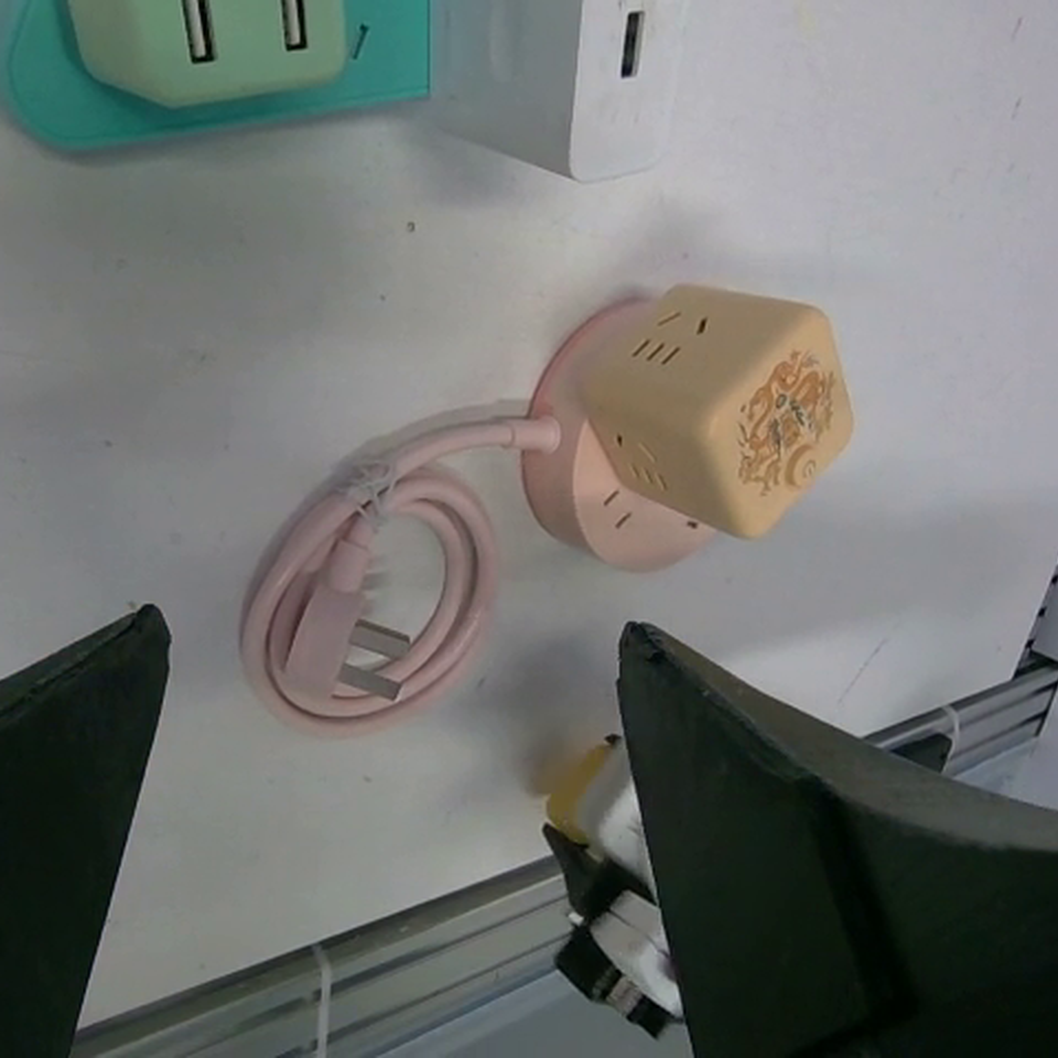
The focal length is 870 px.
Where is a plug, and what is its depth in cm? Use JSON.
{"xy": [179, 54], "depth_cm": 14.4}
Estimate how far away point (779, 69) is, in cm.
32.2
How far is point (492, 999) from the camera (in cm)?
43.4
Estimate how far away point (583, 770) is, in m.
0.370
